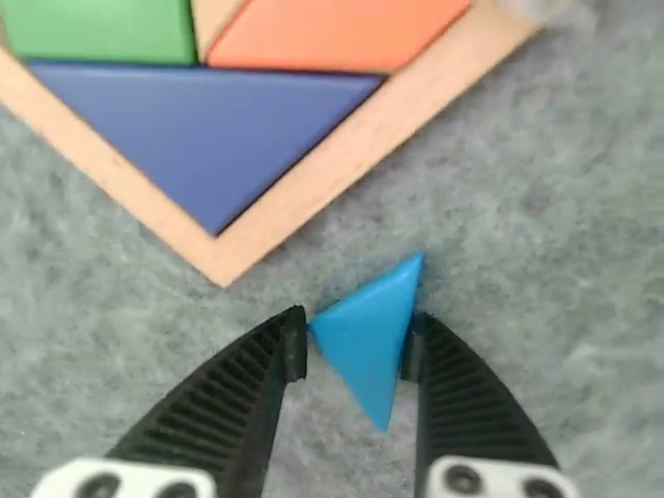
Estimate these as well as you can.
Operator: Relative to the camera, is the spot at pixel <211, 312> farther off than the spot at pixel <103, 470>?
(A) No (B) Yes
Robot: (B)
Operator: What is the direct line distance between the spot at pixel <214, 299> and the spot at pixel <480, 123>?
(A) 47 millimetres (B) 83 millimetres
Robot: (B)
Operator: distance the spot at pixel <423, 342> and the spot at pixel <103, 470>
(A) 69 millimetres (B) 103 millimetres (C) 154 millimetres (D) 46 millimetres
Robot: (A)
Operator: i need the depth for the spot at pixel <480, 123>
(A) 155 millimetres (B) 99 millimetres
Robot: (B)
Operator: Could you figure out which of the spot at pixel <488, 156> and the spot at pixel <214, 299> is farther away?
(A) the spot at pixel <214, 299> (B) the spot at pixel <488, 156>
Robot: (A)
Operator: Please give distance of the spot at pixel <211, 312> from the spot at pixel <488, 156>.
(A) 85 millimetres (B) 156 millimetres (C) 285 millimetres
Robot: (A)
